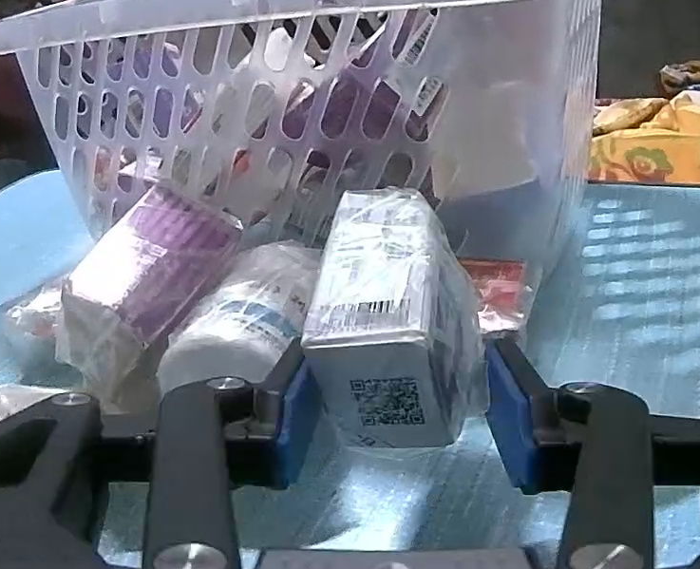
Prompt: What's the distance from my viewpoint to the surface at (433, 295)?
[1] 6cm [2] 13cm
Response: 2

Prompt: Which of these is closer to the viewer: the surface at (583, 276) or the surface at (658, 22)?
[1] the surface at (583, 276) [2] the surface at (658, 22)
Response: 1

Prompt: How far away does the surface at (696, 75) sit from the point where this was shot?
[1] 268cm [2] 41cm [3] 77cm [4] 143cm
Response: 4

Prompt: Say how far the surface at (696, 75) is from the surface at (693, 245).
[1] 240cm [2] 702cm [3] 140cm [4] 411cm
Response: 3

Prompt: Under 15cm from the camera, the surface at (693, 245)?
[1] No [2] Yes
Response: 1

